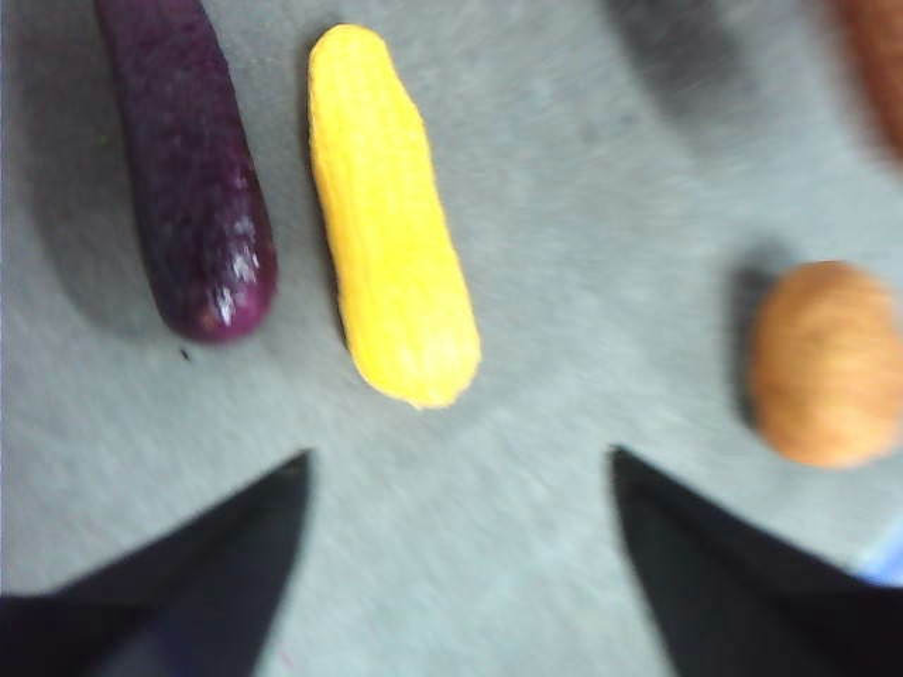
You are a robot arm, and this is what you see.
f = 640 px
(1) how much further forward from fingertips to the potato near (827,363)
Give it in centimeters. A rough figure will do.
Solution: 14 centimeters
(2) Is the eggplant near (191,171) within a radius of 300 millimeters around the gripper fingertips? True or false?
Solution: true
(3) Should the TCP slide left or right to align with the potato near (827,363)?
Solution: right
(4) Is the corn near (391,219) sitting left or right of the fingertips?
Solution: left
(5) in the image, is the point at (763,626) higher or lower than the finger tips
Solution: lower
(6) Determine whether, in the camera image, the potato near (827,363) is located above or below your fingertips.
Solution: above
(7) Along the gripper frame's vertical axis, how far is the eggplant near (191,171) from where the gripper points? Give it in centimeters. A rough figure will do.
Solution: 5 centimeters up
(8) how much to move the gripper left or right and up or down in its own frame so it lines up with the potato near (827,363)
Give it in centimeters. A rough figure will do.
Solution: 15 centimeters right; 3 centimeters down
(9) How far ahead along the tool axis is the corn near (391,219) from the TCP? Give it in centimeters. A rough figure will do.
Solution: 11 centimeters
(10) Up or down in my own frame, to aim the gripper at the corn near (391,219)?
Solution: up
